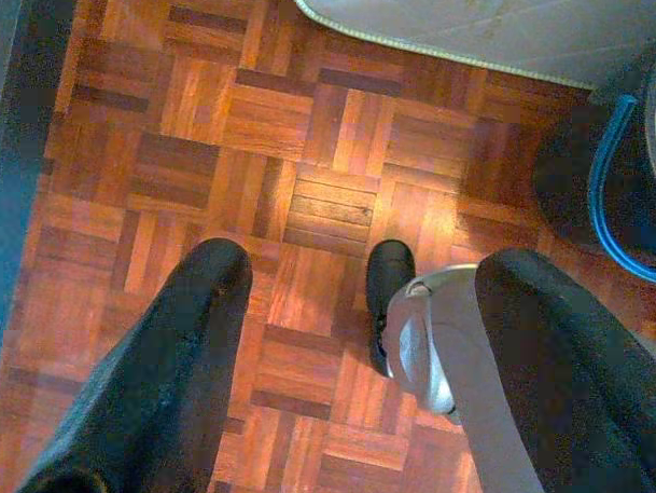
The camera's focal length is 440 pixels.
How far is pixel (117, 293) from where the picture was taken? About 65.1 centimetres from the camera.
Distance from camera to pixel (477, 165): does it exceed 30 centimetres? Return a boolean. true
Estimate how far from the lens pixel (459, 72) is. The camera is 63.1 centimetres from pixel (459, 72).
